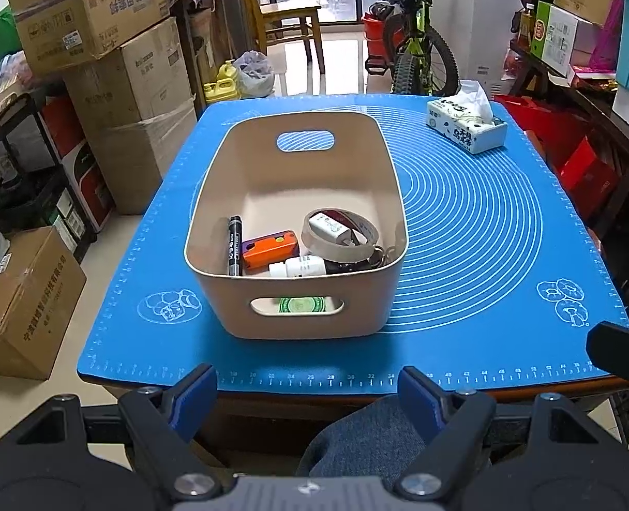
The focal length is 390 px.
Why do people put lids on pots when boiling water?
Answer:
A lid traps heat, so the water boils sooner.
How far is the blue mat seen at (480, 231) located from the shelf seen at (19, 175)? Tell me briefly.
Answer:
Estimated: 1.228 m.
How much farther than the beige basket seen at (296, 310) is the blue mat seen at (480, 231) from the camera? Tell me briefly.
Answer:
Just about 0.135 m.
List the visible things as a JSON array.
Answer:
["beige bin", "blue mat", "table", "black marker", "orange object", "small white bottle", "tape roll", "tissue pack", "cardboard boxes", "bicycle", "wooden chair", "yellow container", "plastic bag", "gripper jaws"]
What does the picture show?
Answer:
A beige bin holding a few small items sits on a blue mat on a table in a cluttered room, with black gripper jaws in the foreground.
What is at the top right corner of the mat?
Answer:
It is a pack of tissues with one tissue sticking out.
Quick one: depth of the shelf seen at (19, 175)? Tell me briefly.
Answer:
0.916 m from the camera.
